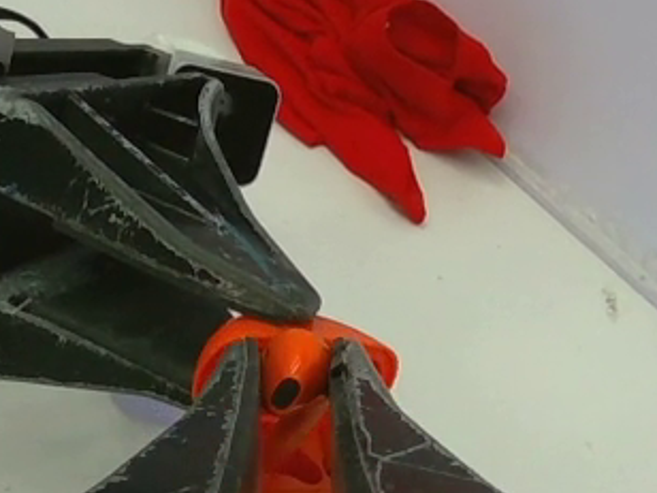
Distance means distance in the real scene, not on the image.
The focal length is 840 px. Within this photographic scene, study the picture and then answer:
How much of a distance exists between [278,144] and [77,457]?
289mm

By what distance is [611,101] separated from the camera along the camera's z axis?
22.00 inches

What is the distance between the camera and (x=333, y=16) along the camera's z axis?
60.9 centimetres

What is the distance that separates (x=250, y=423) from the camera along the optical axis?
10.6cm

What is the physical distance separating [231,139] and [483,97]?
1.137 ft

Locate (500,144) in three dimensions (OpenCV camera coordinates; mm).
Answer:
(123, -73, 603)

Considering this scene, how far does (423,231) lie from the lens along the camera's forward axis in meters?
0.540

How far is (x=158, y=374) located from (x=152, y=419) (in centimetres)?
19.5

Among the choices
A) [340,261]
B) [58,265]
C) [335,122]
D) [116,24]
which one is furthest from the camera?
[116,24]

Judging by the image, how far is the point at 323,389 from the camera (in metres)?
0.141

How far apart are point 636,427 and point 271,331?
1.176ft

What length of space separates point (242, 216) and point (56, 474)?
18.2 centimetres

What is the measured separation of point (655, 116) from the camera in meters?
0.537

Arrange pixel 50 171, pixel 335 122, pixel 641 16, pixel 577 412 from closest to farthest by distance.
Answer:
1. pixel 50 171
2. pixel 577 412
3. pixel 641 16
4. pixel 335 122

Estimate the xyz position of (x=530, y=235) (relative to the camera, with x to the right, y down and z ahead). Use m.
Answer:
(0.139, -0.007, 0.578)

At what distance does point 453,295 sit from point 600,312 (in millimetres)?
106

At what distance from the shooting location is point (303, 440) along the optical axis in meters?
0.141

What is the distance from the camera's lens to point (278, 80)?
604 millimetres

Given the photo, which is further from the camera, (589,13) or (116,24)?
(116,24)

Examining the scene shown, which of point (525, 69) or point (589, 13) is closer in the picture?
point (589, 13)

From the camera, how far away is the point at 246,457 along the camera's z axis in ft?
0.309

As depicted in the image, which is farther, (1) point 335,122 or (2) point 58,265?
(1) point 335,122

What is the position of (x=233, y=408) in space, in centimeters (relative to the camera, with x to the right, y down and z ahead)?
(-1.2, 2.1, 10.7)
